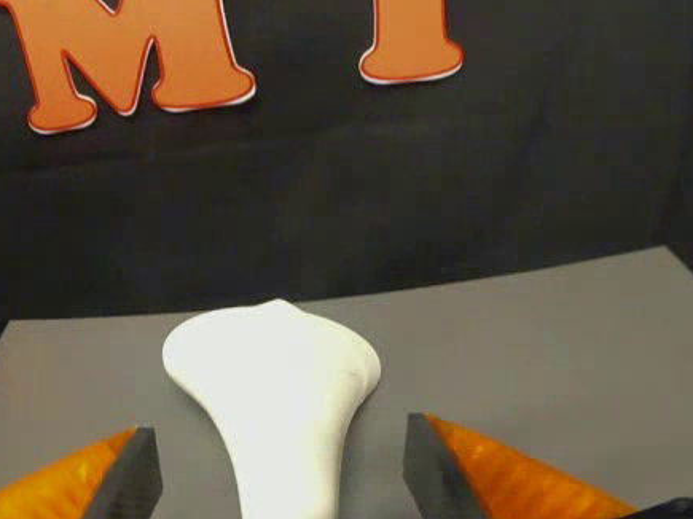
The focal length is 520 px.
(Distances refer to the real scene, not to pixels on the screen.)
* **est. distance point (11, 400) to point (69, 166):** 0.631 m
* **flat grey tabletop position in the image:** (614, 379)
